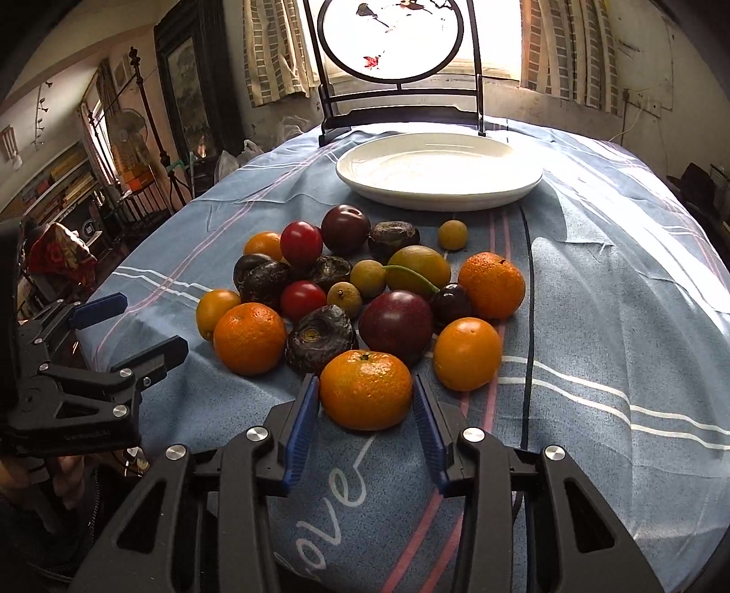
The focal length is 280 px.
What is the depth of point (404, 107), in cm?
49.2
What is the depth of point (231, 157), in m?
1.114
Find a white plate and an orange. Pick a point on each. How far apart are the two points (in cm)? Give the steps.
White plate: at (437, 171), depth ≈ 32.5 cm
Orange: at (366, 390), depth ≈ 11.1 cm
Offset in the image plane ≈ 23.1 cm
Depth offset = 32.5 − 11.1 = 21.4 cm
Distance = √(offset in the image plane² + depth offset²) = √(23.1² + 21.4²) = 31.5 cm
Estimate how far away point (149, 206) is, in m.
2.270
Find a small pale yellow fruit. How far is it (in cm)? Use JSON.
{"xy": [452, 233], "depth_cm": 21.1}
